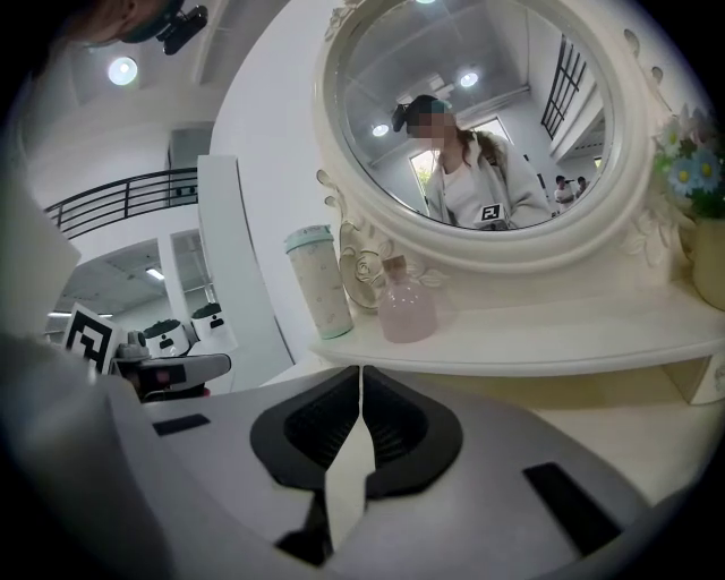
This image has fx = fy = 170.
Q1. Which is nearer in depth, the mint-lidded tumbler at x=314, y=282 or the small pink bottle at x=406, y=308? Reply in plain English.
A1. The small pink bottle.

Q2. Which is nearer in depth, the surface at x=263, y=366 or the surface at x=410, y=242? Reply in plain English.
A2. The surface at x=410, y=242.

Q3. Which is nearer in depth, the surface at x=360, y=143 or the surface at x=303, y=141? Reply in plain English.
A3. The surface at x=360, y=143.

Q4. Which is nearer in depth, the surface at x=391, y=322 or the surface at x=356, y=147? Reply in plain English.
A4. The surface at x=391, y=322.

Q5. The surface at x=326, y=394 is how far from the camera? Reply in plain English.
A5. Approximately 7 cm.

